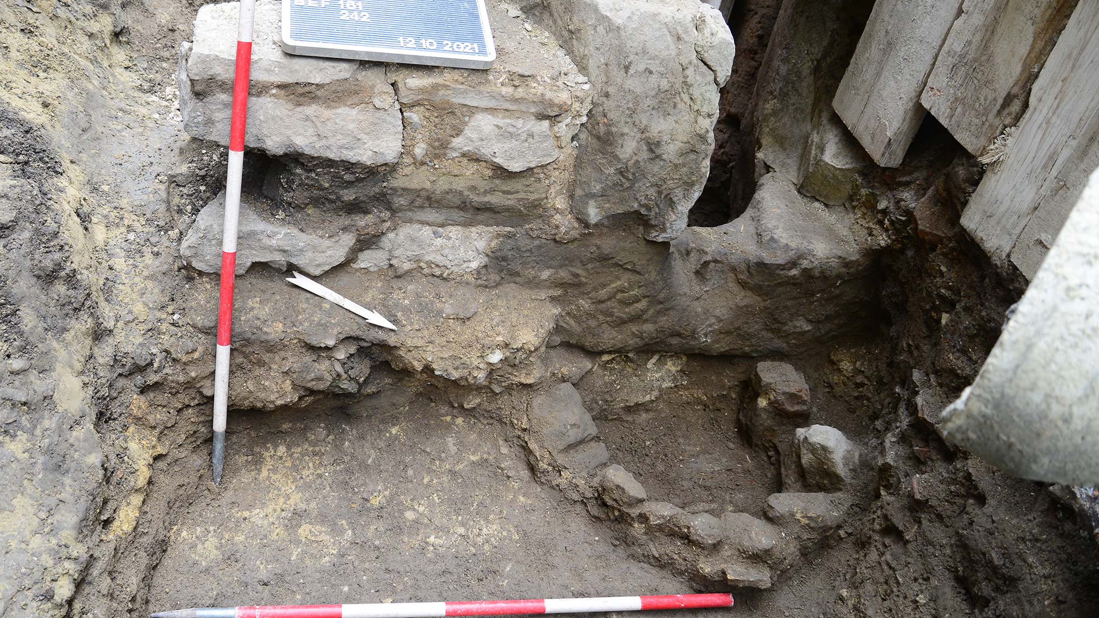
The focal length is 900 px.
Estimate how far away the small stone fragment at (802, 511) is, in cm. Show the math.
Opposite edges: (765, 507), (848, 509)
True size parallel to the image plane: about 24.3 cm
Apparent size = sqrt((848 - 765)^2 + (509 - 507)^2) = 83 px
Depth = focal length * true size / apparent size = 900 * 24.3 / 83 = 263.5 cm
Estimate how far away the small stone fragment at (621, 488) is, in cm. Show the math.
Opposite edges: (602, 470), (634, 505)
True size parallel to the image plane: about 14.0 cm
Apparent size = sqrt((634 - 602)^2 + (505 - 470)^2) = 47 px
Depth = focal length * true size / apparent size = 900 * 14.0 / 47 = 268.1 cm
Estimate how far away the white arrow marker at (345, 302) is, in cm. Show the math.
Opposite edges: (292, 277), (396, 329)
True size parallel to the image plane: about 33.3 cm
Apparent size = sqrt((396 - 292)^2 + (329 - 277)^2) = 116 px
Depth = focal length * true size / apparent size = 900 * 33.3 / 116 = 258.4 cm
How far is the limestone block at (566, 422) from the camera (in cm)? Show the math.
Opposite edges: (543, 392), (571, 446)
True size parallel to the image plane: about 18.8 cm
Apparent size = sqrt((571 - 543)^2 + (446 - 392)^2) = 61 px
Depth = focal length * true size / apparent size = 900 * 18.8 / 61 = 277.4 cm
